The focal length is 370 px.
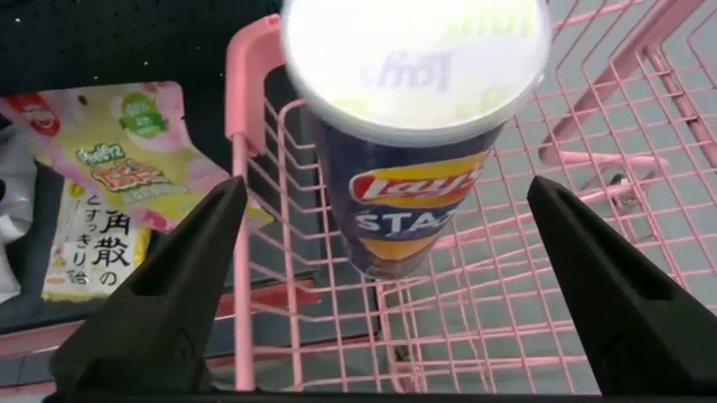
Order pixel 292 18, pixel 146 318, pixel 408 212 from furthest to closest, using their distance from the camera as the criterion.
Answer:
1. pixel 408 212
2. pixel 292 18
3. pixel 146 318

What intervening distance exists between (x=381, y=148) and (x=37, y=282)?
1.786ft

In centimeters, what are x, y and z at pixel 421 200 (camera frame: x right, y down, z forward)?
(2.3, -0.1, 12.9)

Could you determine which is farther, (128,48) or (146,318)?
(128,48)

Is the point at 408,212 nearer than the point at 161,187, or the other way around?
the point at 408,212

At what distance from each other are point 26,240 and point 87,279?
135 mm

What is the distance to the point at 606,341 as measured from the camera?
0.084 m

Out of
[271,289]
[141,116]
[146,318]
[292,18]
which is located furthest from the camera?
[271,289]

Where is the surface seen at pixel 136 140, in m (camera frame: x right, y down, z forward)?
(-0.165, -0.047, 0.276)

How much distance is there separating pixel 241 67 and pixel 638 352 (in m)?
0.219

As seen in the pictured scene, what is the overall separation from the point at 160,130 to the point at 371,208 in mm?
202

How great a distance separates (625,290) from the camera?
0.078 metres

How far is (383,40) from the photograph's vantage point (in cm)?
8.9

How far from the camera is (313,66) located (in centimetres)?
8.9

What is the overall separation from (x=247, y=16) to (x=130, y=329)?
40.9cm

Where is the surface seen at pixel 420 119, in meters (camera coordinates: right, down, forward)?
(0.015, -0.019, 0.084)

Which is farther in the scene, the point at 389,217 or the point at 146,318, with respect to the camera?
the point at 389,217

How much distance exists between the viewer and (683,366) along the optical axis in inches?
2.52

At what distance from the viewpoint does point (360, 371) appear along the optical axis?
84.6cm

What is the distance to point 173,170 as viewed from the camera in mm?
293

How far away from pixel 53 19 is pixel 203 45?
0.474 feet

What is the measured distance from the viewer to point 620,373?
8.0 cm

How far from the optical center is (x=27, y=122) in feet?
0.981
